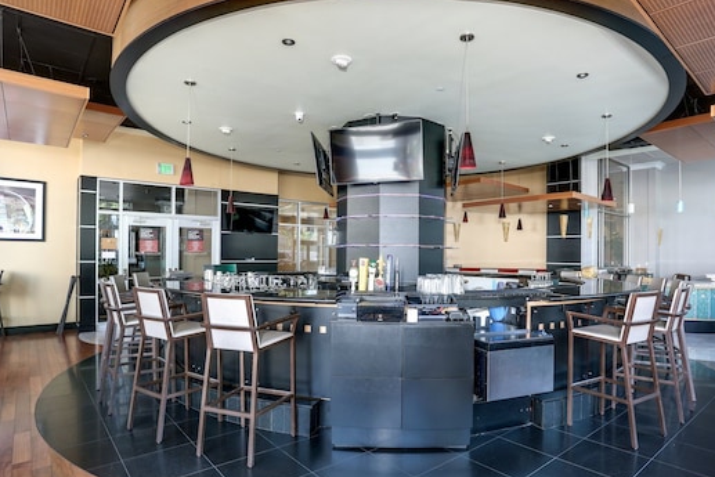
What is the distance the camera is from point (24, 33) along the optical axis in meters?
5.65

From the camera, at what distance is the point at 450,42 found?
3832mm

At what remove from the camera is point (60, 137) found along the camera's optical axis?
626 centimetres

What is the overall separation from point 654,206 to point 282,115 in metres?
12.5

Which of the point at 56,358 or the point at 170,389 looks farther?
the point at 56,358

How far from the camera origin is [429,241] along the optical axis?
627 centimetres

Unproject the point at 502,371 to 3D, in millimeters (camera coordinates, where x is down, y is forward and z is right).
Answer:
(1018, 3266, 1115)

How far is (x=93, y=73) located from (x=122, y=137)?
6.36 feet

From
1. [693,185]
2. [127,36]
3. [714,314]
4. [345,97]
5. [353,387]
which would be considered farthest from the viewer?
[693,185]

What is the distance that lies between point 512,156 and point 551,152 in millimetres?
714

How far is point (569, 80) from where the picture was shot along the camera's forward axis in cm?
455

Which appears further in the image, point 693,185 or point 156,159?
point 693,185

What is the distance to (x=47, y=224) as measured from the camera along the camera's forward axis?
8.27 m

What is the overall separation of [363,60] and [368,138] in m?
1.66

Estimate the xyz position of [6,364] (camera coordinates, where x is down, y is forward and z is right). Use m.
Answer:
(1.64, 5.83, -4.55)

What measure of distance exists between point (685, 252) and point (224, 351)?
14.1 meters

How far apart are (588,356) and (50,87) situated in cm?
603

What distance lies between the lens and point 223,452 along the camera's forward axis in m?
3.25

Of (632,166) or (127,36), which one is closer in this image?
(127,36)

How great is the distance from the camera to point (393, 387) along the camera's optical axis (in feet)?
10.5

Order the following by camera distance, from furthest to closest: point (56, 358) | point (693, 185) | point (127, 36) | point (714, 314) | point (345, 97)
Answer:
1. point (693, 185)
2. point (714, 314)
3. point (56, 358)
4. point (345, 97)
5. point (127, 36)

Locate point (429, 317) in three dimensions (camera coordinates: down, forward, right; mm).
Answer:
(623, 3400, 570)

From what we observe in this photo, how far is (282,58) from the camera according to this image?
13.9ft
